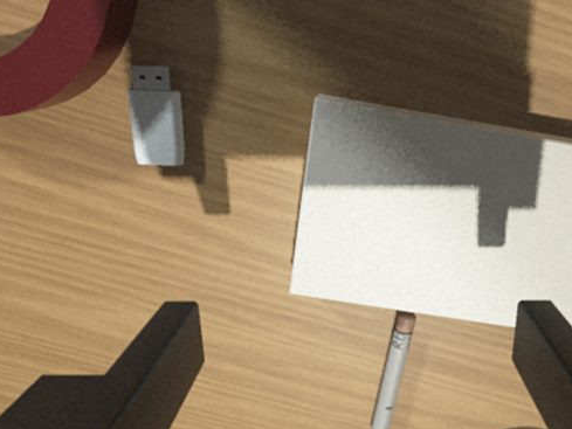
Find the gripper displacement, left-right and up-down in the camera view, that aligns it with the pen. 15 millimetres to the right and 60 millimetres down.
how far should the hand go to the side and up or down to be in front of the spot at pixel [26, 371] The offset is 160 millimetres to the left and 59 millimetres down.
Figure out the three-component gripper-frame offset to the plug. Travel 78 millimetres to the left, 59 millimetres up and 67 millimetres forward.
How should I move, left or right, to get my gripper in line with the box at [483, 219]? The answer is right.
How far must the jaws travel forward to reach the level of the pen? About 70 millimetres.
